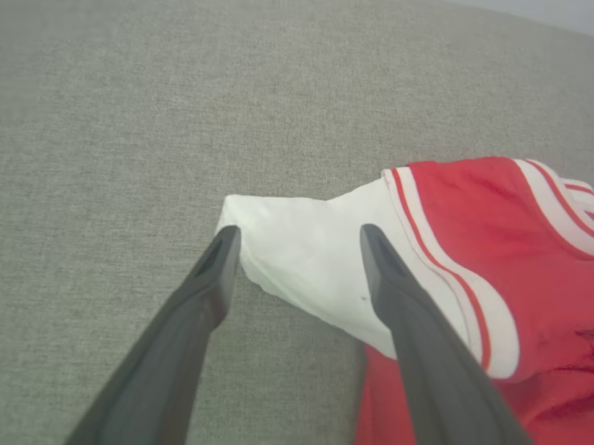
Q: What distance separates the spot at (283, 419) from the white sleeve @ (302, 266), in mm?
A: 73 millimeters
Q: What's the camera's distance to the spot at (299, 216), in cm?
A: 15.9 centimeters
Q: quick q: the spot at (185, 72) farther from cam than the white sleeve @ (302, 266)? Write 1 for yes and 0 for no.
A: 1
